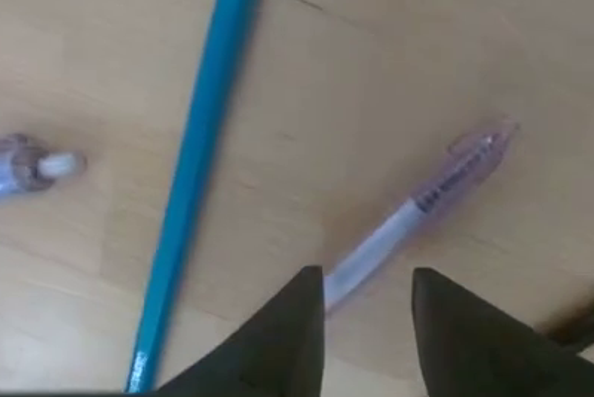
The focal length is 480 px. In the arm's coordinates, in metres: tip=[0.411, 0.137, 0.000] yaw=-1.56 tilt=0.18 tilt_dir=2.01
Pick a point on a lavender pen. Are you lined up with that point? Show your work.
Lavender pen: pixel (416, 216)
Going straight down, the gripper lands at: (383, 277)
Offset right in the image ~ 0.007 m
Offset up in the image ~ 0.017 m
Image right, in the arm's axes = (cos(yaw), sin(yaw)) = (cos(-1.56), sin(-1.56)) = (0.011, -1.000)
Image up, in the arm's axes = (-sin(yaw), cos(yaw)) = (1.000, 0.011)
Move = offset right * image right + offset up * image up = 0.007 * (0.011, -1.000) + 0.017 * (1.000, 0.011) = (0.017, -0.007) m
New position = tip + move = (0.411, 0.137) + (0.017, -0.007) = (0.428, 0.130) m
Length of the move = sqrt(0.017**2 + (-0.007)**2) = 0.018 m
Lined up (within 0.02 m)? 0.018 < 0.02, so yes
